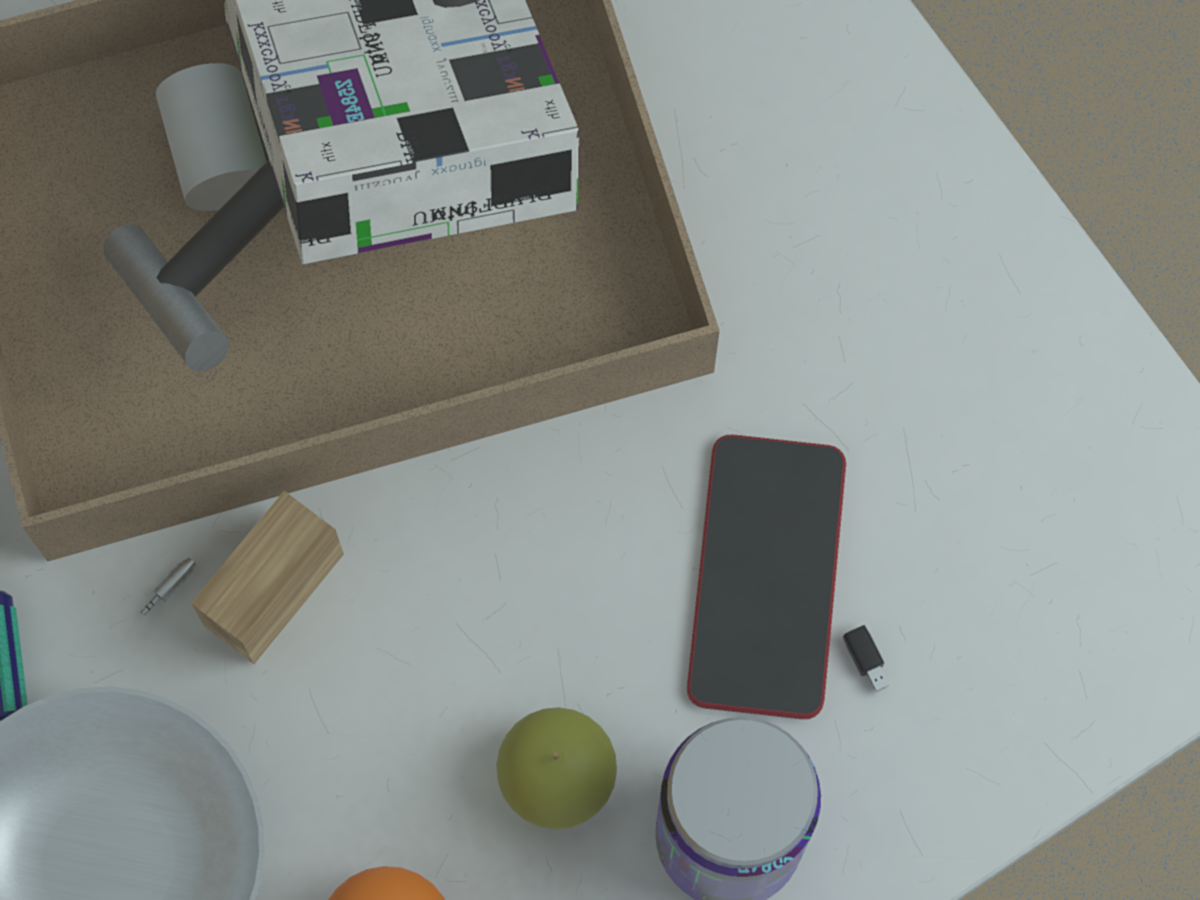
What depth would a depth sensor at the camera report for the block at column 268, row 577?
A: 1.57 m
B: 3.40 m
A
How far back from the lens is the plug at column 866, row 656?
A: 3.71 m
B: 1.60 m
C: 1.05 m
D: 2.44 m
B
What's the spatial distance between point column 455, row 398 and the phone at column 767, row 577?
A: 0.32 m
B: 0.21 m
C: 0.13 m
B
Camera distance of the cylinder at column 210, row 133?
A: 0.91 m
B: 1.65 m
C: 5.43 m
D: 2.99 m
B
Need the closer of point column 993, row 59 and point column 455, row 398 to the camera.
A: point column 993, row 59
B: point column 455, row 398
B
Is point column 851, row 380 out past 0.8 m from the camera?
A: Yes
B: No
A
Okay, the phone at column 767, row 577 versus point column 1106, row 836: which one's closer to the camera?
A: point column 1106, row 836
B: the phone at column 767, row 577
B
